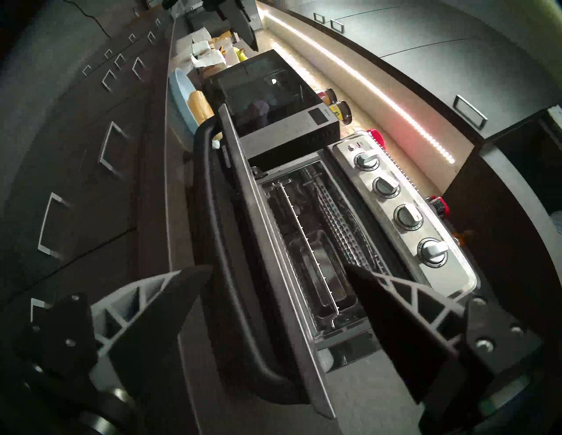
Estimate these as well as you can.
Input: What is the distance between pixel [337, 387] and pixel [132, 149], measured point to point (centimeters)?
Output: About 76.7 cm.
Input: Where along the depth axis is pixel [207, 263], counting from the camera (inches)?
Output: Approximately 8.1 in.
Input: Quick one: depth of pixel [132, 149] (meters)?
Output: Close to 0.296 m.
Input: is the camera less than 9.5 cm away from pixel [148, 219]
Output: No
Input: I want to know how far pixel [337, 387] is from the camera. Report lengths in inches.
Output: Roughly 21.8 in.
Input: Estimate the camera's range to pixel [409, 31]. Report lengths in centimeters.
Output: Its depth is about 70.9 cm.
